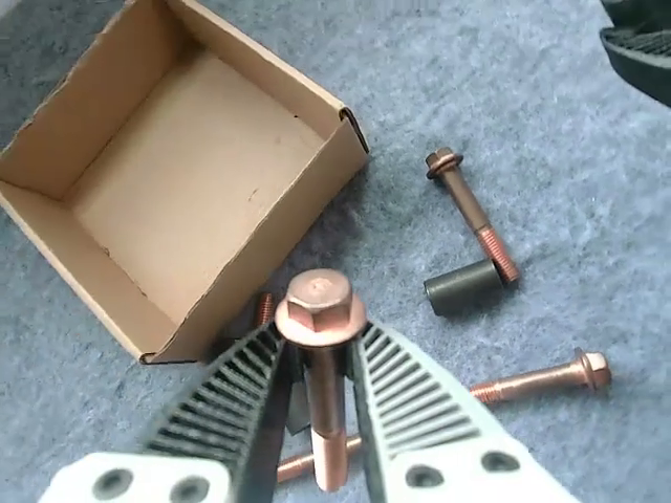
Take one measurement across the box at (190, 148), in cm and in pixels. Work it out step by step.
Real span ≈ 15.0 cm
Edge pixels: (73, 288), (270, 53)
Span in pixels = sqrt((270 - 73)^2 + (288 - 53)^2) = 307 px
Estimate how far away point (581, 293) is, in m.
0.22
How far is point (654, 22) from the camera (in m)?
0.15
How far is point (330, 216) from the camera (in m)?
0.26
